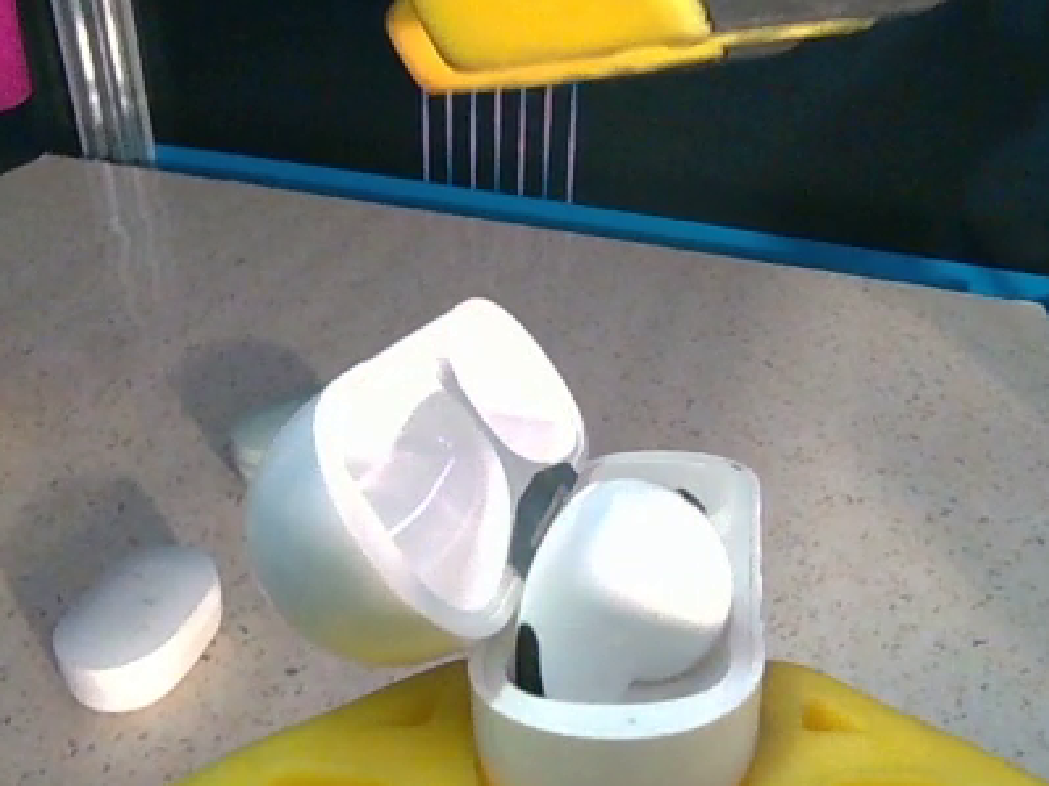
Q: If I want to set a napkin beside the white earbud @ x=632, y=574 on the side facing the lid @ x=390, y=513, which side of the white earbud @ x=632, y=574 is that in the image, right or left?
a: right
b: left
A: b: left
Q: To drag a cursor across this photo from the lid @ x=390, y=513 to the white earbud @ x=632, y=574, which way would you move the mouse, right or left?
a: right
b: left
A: a: right
